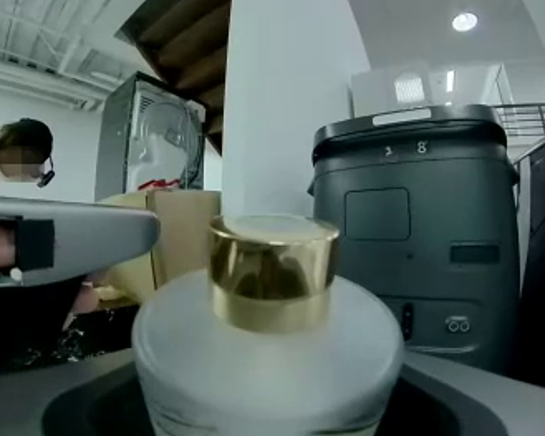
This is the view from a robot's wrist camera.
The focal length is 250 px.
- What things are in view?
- Gold-capped bottle, dark bin-like container, cardboard box, person, stairs
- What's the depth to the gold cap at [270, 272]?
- 5 cm
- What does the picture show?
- A frosted bottle with a shiny gold cap stands close to the camera in an indoor space, with a large dark container, a cardboard box and a person behind it.
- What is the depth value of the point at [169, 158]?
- 143 cm
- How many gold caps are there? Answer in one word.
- One
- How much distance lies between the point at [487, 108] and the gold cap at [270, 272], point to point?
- 65 cm
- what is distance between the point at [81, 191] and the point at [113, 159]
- 173 cm
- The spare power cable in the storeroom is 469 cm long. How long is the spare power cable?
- 469 cm
